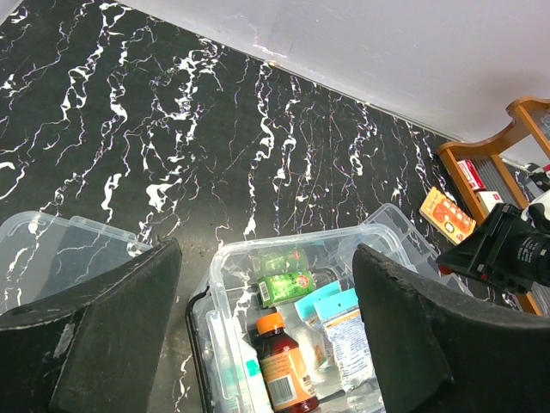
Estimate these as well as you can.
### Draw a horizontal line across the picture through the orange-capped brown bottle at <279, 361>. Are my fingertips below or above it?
above

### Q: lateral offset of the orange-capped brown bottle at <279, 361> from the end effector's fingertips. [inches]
0.5 right

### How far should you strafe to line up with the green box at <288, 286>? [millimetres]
24 right

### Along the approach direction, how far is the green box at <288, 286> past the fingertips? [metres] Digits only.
0.105

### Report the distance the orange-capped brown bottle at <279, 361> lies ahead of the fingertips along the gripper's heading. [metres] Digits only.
0.018

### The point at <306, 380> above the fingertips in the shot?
no

